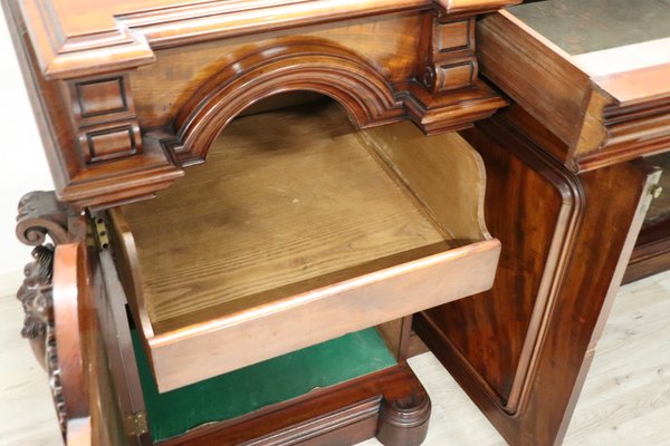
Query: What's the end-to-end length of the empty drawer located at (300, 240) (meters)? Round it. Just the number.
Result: 0.5
